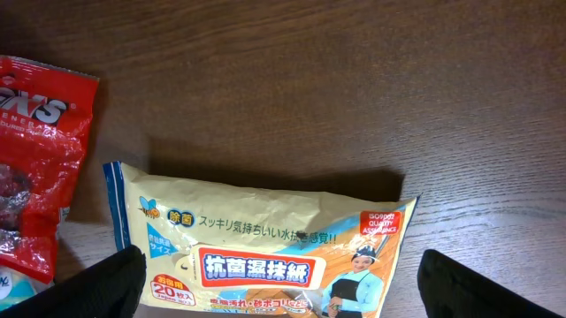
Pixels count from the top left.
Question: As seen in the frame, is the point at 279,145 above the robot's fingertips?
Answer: yes

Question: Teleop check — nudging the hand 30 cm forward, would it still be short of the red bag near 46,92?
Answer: no

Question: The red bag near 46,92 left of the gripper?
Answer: yes

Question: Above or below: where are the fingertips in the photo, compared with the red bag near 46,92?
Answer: below

